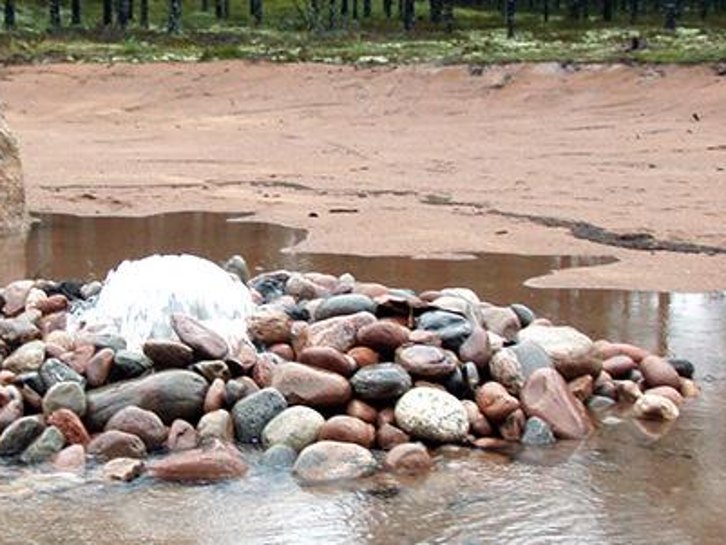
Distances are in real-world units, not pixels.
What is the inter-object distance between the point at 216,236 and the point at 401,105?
11.9 metres

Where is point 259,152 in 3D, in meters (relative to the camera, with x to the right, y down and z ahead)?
(-1.19, -1.38, 16.61)

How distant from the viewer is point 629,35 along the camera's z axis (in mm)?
28040

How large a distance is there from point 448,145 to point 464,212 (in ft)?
19.4

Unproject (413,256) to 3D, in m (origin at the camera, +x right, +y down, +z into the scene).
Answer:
(0.33, -0.11, 9.44)

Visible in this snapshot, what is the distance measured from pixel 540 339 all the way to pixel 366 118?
1486cm

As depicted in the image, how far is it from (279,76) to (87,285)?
58.1 feet

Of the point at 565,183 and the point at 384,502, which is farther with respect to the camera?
the point at 565,183

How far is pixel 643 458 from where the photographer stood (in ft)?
17.6

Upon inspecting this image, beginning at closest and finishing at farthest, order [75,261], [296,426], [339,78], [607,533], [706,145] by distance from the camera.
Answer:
[607,533]
[296,426]
[75,261]
[706,145]
[339,78]

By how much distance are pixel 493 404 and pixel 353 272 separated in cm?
321

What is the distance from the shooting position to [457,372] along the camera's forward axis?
19.2 feet

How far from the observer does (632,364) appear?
21.0ft

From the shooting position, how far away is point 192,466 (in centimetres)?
508

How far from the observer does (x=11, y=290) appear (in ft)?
23.0

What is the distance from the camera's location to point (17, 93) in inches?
949

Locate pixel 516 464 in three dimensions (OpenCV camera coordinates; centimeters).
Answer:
(57, 71, 532)

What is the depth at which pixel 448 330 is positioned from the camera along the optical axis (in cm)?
618

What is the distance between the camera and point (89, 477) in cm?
507

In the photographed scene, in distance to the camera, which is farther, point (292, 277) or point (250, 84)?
point (250, 84)

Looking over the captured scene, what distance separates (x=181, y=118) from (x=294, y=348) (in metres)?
15.9

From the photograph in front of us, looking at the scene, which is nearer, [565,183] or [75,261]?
[75,261]

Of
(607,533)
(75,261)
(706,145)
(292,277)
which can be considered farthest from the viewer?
(706,145)
